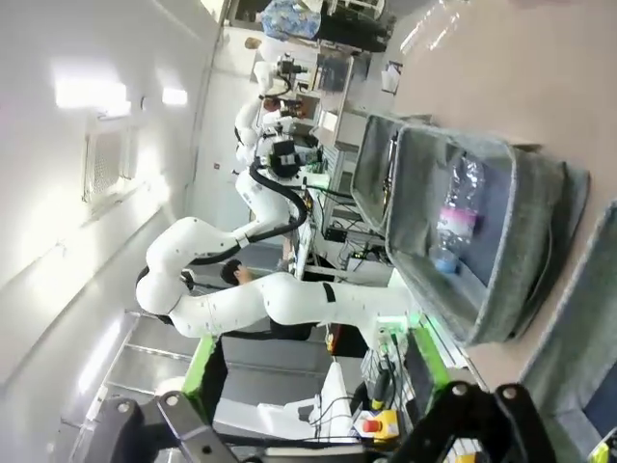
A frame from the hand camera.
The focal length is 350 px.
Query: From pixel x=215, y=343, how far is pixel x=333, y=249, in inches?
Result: approximately 114.5 in
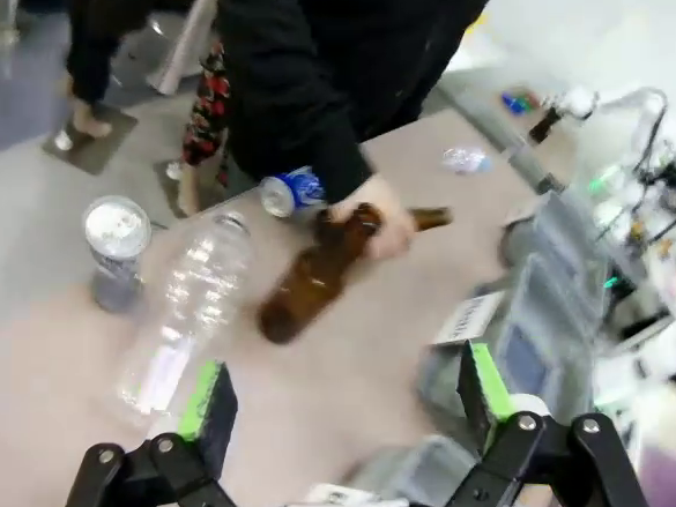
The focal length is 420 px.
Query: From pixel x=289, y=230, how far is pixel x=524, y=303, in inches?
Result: approximately 15.5 in
